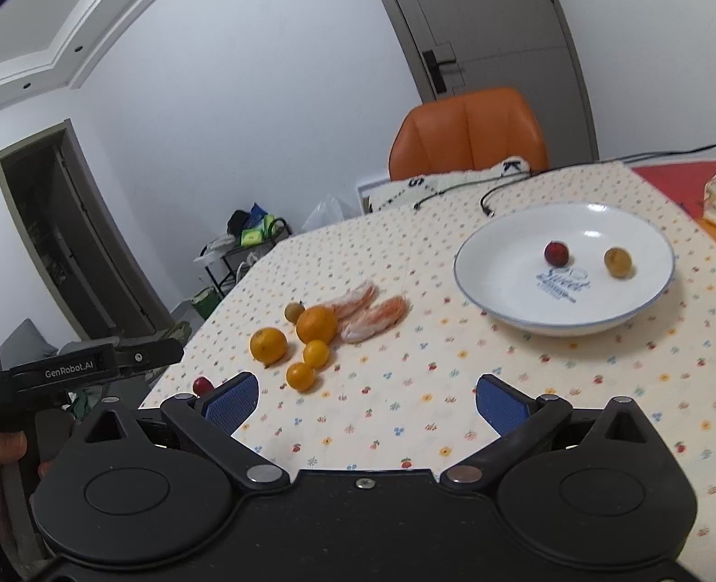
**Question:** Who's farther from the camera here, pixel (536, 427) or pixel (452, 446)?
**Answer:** That would be pixel (452, 446).

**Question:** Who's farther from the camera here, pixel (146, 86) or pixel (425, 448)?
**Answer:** That would be pixel (146, 86).

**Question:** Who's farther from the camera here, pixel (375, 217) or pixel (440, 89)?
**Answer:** That would be pixel (440, 89).

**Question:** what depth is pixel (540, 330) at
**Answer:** The camera is 0.207m from pixel (540, 330).

